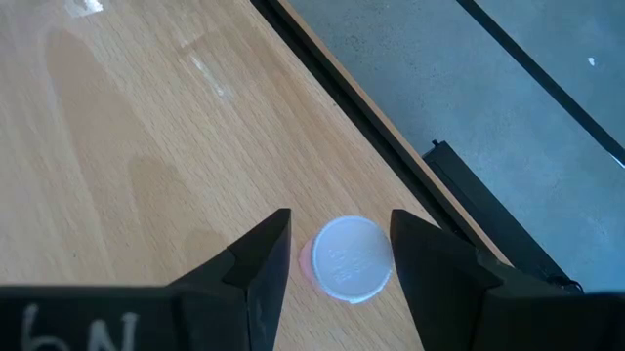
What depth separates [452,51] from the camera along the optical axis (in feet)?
4.510

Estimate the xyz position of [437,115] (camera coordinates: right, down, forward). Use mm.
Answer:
(508, -236, 1262)

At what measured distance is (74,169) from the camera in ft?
0.496

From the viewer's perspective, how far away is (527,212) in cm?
119.6

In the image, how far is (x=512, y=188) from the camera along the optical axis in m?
1.216

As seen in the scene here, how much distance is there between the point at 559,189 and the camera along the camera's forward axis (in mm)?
1252

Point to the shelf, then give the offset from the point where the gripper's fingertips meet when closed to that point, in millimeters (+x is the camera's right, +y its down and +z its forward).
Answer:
(146, 146), offset (-93, -32, 49)

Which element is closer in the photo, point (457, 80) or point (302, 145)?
point (302, 145)

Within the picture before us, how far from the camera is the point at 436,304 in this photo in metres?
0.075

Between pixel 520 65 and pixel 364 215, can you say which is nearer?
pixel 364 215

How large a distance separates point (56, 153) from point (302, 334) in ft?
0.483

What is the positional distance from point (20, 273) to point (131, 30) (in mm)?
134

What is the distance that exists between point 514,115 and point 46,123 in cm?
155.2

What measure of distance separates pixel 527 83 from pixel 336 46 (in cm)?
87.7

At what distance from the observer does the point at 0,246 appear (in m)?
0.138

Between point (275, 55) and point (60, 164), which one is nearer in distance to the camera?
point (60, 164)

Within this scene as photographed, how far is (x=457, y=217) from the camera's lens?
17.9cm

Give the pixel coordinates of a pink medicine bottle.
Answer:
(344, 258)

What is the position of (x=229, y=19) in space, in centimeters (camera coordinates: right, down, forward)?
(-4.8, -9.1, 18.5)
